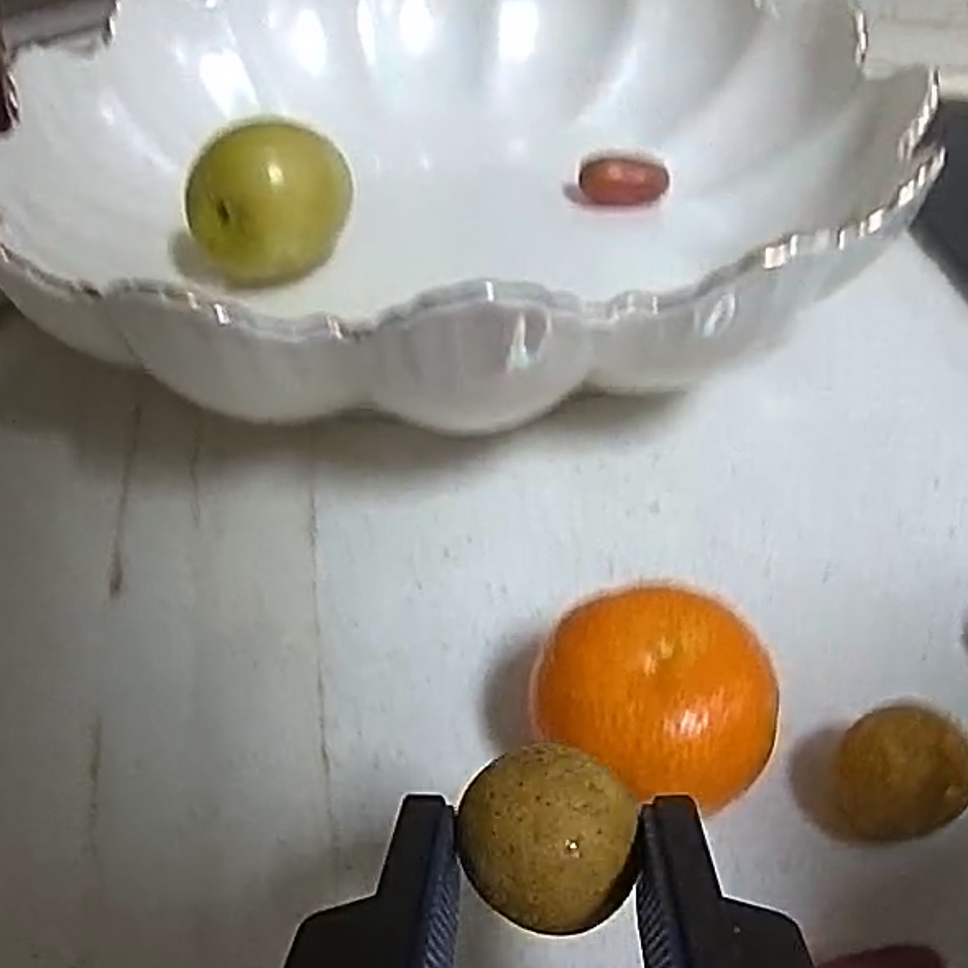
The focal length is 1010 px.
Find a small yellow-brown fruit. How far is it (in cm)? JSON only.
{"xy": [548, 837], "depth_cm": 11.2}
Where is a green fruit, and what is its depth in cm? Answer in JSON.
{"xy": [268, 201], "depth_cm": 25.7}
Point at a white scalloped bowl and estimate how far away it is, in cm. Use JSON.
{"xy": [722, 308], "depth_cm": 19.9}
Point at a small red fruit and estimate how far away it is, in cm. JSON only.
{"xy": [618, 178], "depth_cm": 30.3}
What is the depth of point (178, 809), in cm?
18.8
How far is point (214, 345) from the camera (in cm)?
18.5
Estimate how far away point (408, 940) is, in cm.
9.3
